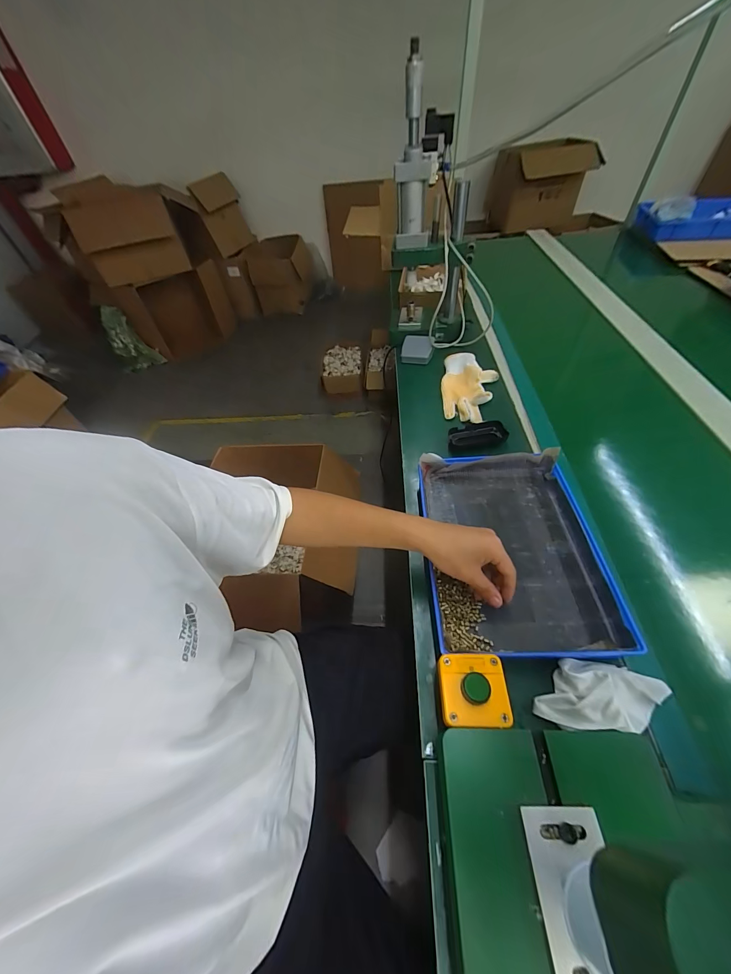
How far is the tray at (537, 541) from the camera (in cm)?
49.1
